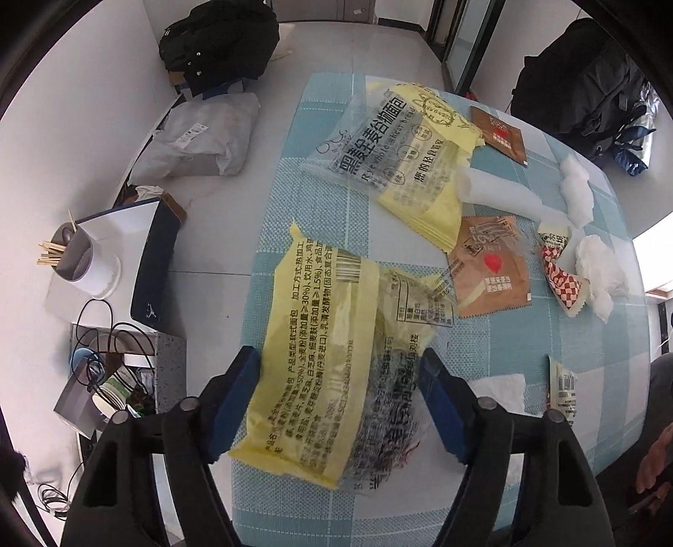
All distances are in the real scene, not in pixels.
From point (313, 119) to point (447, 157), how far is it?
0.347ft

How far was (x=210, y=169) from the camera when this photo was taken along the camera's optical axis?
615 millimetres

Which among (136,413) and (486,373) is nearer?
(486,373)

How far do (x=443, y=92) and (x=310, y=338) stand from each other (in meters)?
0.264

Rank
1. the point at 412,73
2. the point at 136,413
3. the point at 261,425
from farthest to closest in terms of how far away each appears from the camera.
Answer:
the point at 412,73 > the point at 136,413 > the point at 261,425

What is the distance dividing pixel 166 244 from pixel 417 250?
0.487m

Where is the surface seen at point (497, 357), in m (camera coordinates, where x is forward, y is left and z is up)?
(0.125, -0.094, -0.041)

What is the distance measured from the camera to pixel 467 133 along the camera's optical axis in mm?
134

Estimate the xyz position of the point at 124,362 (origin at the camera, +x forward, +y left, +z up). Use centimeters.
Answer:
(37.9, 42.6, -15.2)

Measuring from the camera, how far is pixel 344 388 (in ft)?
0.348

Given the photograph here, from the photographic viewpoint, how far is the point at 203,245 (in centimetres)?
58.9

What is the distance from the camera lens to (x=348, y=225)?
14.3cm

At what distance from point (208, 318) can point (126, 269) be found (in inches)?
9.13

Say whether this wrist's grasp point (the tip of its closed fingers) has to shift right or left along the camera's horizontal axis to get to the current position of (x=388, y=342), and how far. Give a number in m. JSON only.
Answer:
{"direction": "right", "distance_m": 0.024}

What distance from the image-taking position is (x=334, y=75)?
193 millimetres

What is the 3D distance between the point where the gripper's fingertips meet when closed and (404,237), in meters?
0.075

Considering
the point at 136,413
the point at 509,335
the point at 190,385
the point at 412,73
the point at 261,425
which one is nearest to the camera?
the point at 261,425

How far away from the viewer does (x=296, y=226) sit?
0.459 ft

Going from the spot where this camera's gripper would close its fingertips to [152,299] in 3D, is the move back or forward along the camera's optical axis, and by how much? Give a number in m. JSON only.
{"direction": "forward", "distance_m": 0.261}

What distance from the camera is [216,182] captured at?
0.648 m

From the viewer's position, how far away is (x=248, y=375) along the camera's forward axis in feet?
0.326

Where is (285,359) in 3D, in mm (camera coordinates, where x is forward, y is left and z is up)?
(112, 22, -33)

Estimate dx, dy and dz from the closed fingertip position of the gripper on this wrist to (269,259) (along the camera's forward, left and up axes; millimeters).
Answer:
(4, 35, 49)

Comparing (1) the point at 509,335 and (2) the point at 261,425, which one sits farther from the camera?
(1) the point at 509,335

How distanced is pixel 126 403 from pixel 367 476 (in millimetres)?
515

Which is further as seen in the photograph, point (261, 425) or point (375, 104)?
point (375, 104)

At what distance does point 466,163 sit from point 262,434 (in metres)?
0.186
